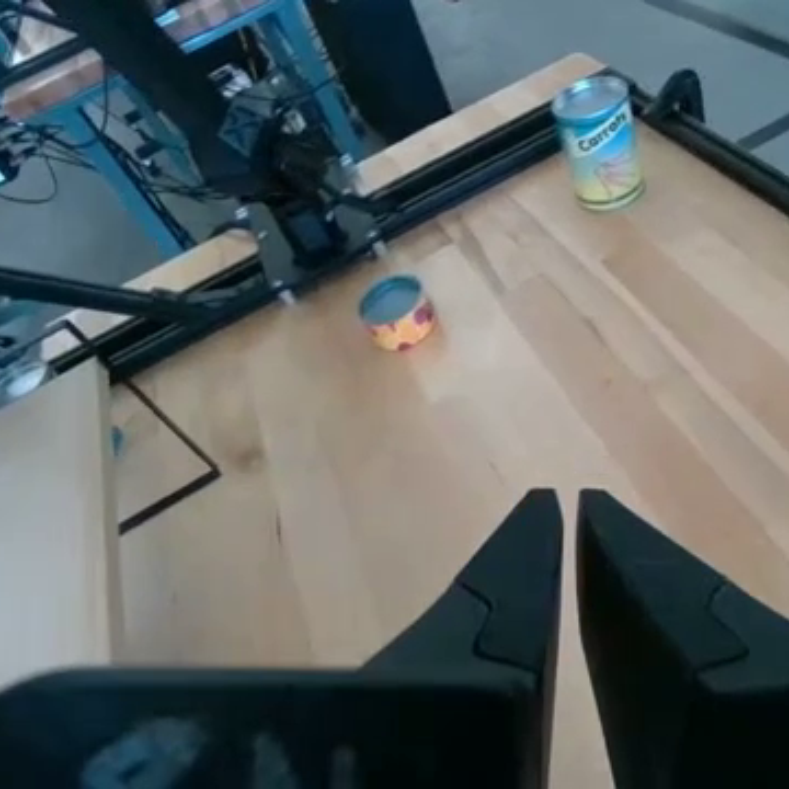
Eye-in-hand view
Moving from the carrot can at pixel (395, 307) to the small can at pixel (588, 106), does the horizontal pixel coordinate increase?
yes

If the small can at pixel (588, 106) is pushed straight away from the carrot can at pixel (395, 307), which way does the small can at pixel (588, 106) slide in the image, right or left?
right

